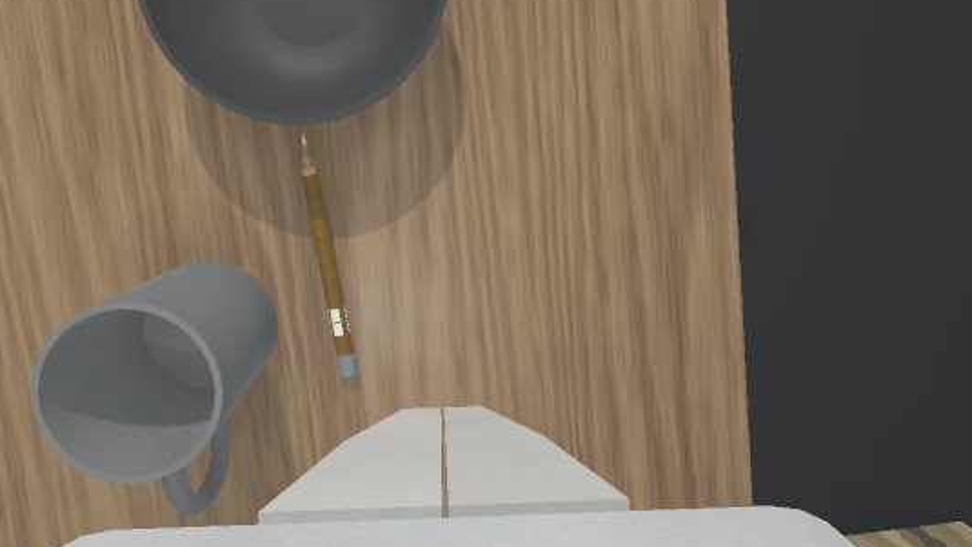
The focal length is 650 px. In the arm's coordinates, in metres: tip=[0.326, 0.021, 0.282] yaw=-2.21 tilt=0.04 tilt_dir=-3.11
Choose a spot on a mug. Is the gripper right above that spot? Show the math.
Mug: pixel (155, 378)
Spot straight below the gripper: (426, 256)
Gap right in the picture ≈ -0.149 m
Gap up in the picture ≈ -0.061 m
Picture right, in the arm's axes = (cos(yaw), sin(yaw)) = (cos(-2.21), sin(-2.21)) = (-0.597, -0.803)
Picture up, in the arm's axes = (-sin(yaw), cos(yaw)) = (0.803, -0.597)
Move = gap right × picture right + gap up × picture up = -0.149 × (-0.597, -0.803) + (-0.061) × (0.803, -0.597) = (0.040, 0.156) m
Target = tip + move = (0.326, 0.021) + (0.040, 0.156) = (0.366, 0.177) m
Length of the move = √(0.040² + 0.156²) = 0.161 m
Lined up (within 0.02 m)? 0.161 ≥ 0.02, so no
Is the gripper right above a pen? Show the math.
Pen: pixel (327, 264)
Spot straight below the gripper: (426, 256)
Gap right in the picture ≈ -0.055 m
Gap up in the picture ≈ -0.001 m
Picture right, in the arm's axes = (cos(yaw), sin(yaw)) = (cos(-2.21), sin(-2.21)) = (-0.597, -0.803)
Picture up, in the arm's axes = (-sin(yaw), cos(yaw)) = (0.803, -0.597)
Move = gap right × picture right + gap up × picture up = -0.055 × (-0.597, -0.803) + (-0.001) × (0.803, -0.597) = (0.032, 0.045) m
Target = tip + move = (0.326, 0.021) + (0.032, 0.045) = (0.358, 0.066) m
Length of the move = √(0.032² + 0.045²) = 0.055 m
Lined up (within 0.02 m)? 0.055 ≥ 0.02, so no
